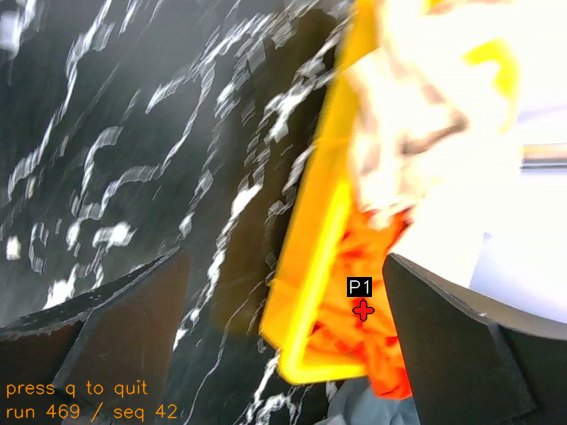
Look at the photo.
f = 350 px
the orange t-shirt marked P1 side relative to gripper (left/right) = Right.
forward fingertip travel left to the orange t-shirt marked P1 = 5.4 centimeters.
